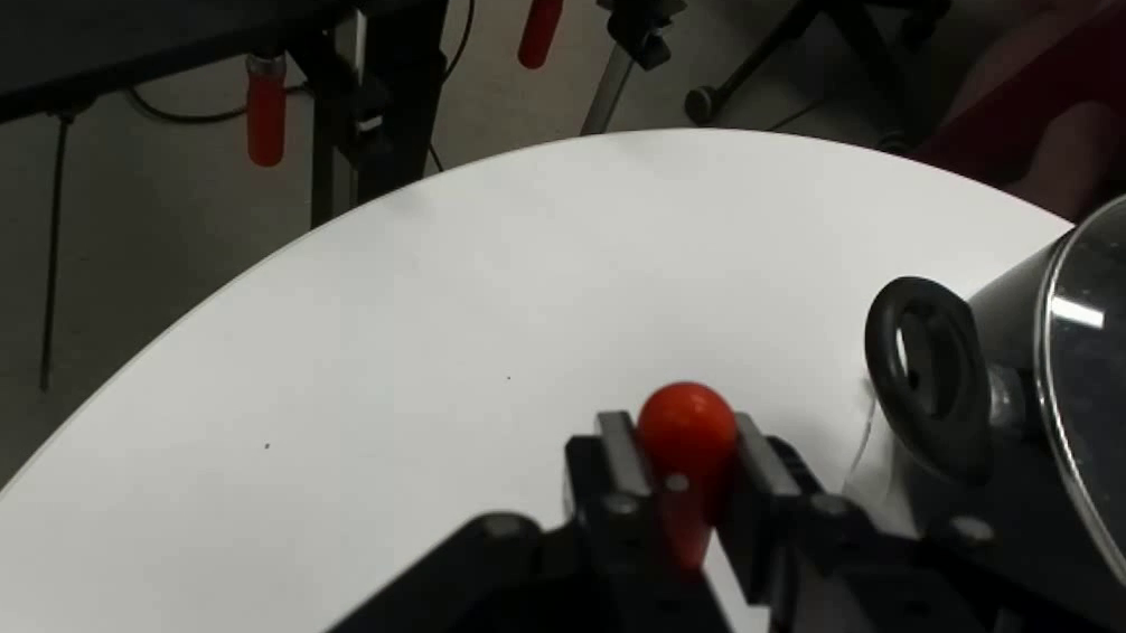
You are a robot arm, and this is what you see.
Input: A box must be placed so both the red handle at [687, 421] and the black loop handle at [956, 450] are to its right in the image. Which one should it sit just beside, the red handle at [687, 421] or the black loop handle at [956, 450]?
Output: the red handle
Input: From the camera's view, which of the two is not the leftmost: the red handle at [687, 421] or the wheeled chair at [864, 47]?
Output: the wheeled chair
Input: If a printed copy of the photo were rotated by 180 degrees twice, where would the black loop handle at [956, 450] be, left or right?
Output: right
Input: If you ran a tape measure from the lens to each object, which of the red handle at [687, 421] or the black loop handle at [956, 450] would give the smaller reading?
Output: the red handle
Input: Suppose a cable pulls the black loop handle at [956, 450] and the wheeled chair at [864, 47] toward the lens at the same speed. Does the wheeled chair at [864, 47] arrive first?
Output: no
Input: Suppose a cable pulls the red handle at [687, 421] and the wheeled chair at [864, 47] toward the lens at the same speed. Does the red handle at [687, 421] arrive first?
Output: yes
